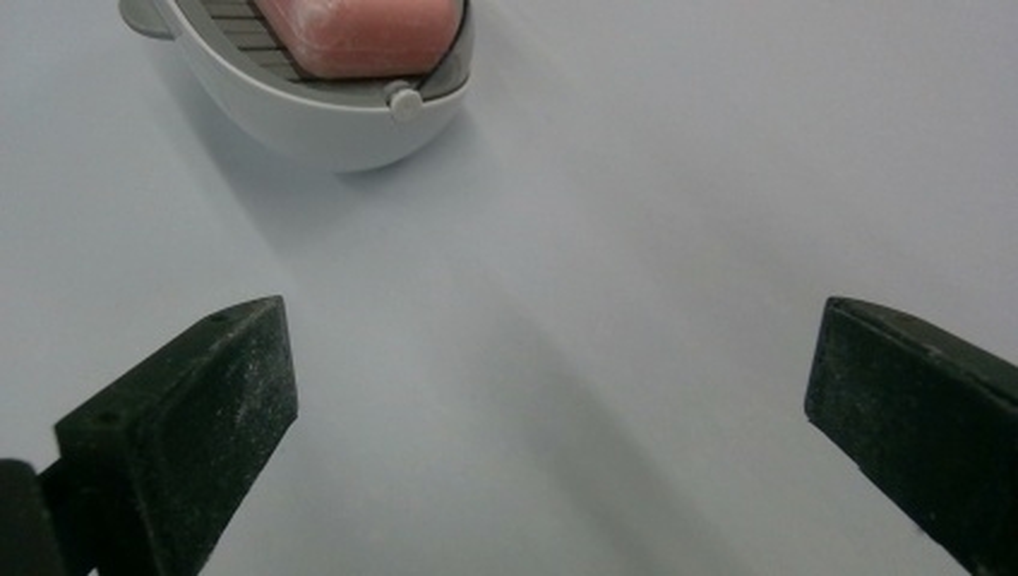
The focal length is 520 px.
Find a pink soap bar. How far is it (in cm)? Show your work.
Location: (351, 39)
Opposite edges: (282, 39), (452, 39)
Apparent size = 452 - 282 = 170 px
Physical size: about 5.0 cm
Depth = focal length * physical size / apparent size = 520 * 5.0 / 170 = 15.3 cm
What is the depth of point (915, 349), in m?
0.07
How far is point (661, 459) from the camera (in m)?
0.15
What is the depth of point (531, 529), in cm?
14.8
